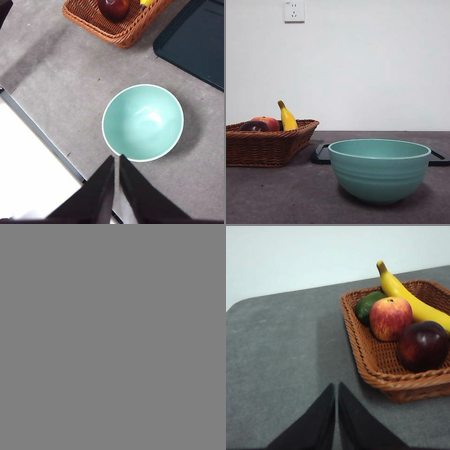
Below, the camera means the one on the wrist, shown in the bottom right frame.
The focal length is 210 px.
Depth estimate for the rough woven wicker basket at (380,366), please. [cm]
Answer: 31.7 cm
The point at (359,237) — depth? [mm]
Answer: 660 mm
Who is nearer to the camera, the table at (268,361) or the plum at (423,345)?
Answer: the plum
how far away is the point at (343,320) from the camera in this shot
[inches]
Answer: 19.0 in
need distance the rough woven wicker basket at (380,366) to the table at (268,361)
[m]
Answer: 0.200 m
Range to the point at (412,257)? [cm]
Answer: 71.4 cm
